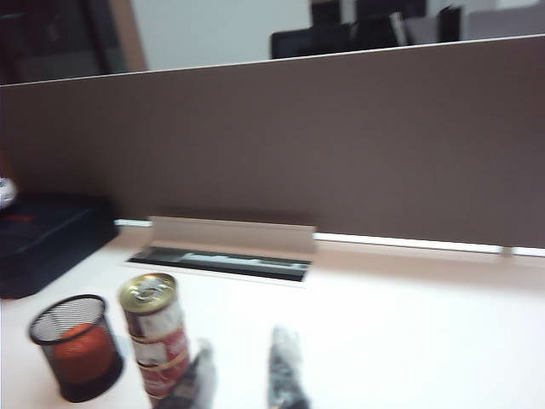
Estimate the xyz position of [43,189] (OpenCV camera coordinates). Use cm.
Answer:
(-57.4, -3.4, 95.6)

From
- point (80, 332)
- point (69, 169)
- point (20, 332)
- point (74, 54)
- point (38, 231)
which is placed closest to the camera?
point (80, 332)

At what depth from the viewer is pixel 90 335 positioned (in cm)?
46.3

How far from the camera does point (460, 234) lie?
655 millimetres

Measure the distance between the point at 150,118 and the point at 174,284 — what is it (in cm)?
47.3

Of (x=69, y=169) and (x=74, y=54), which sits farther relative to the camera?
(x=74, y=54)

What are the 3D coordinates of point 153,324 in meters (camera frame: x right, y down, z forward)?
(-0.113, 0.110, 0.355)

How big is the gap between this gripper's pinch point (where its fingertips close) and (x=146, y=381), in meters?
0.343

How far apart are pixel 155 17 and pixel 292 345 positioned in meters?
1.708

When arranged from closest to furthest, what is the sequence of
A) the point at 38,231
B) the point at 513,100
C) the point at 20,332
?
1. the point at 513,100
2. the point at 20,332
3. the point at 38,231

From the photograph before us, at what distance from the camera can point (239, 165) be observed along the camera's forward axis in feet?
2.419

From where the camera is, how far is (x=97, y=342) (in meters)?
0.474

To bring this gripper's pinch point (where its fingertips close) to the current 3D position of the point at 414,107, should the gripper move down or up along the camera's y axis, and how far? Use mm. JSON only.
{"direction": "up", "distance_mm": 182}

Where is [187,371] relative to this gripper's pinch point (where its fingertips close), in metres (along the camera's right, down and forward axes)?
(-0.083, 0.135, 0.303)

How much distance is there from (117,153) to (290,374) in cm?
58.7

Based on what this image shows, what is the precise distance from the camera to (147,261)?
773 millimetres

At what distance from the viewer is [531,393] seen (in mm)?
419

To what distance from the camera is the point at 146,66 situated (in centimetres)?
174.7

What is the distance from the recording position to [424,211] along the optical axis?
0.658 meters

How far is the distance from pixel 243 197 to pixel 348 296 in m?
0.287

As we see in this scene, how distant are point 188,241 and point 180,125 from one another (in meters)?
0.241

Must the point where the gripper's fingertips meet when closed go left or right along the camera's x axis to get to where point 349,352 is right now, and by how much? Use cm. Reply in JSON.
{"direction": "right", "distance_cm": 10.2}

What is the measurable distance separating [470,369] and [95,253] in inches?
28.38

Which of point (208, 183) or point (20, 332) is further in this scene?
point (208, 183)

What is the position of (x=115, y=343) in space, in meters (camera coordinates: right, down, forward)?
(-0.214, 0.185, 0.514)

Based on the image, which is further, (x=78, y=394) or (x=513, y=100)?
(x=513, y=100)

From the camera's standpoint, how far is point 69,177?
906 mm
